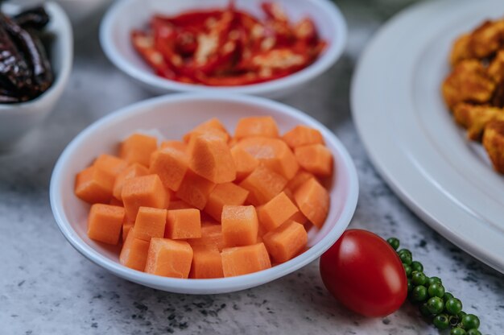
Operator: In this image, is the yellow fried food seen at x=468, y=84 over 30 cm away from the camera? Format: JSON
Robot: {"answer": true}
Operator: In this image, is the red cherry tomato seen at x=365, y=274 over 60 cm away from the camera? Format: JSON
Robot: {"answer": false}
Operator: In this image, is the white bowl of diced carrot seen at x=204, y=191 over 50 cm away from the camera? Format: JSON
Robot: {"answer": false}
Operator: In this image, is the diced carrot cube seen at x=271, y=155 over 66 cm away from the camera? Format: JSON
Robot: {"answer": false}
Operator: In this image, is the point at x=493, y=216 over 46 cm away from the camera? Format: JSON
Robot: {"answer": false}
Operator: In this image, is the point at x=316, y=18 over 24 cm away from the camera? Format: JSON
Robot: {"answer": true}
